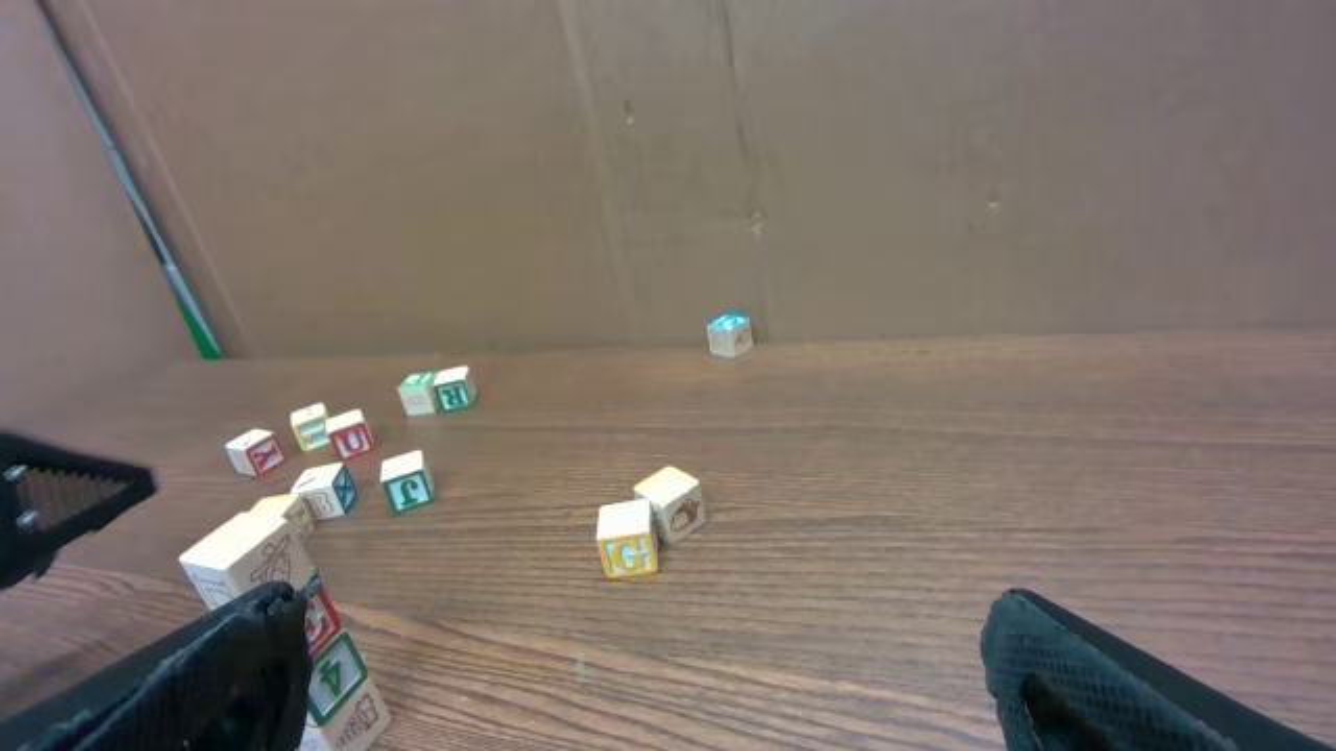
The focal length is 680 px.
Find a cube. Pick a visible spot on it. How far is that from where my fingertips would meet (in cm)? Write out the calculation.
Where the fingertips would meet: at (660, 621), depth ≈ 9.5 cm
Cube: at (629, 549), depth ≈ 37.6 cm
Ahead = object depth - fingertip depth = 37.6 - 9.5 = 28.1 cm
Right of the fingertips ≈ -1.8 cm
Down from the fingertips ≈ 6.3 cm
Total distance = sqrt(ahead^2 + right^2 + down^2) = sqrt(28.1^2 + (-1.8)^2 + 6.3^2) = 28.9 cm
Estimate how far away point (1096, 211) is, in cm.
50.3
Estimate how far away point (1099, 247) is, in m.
0.51
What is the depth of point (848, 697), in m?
0.29
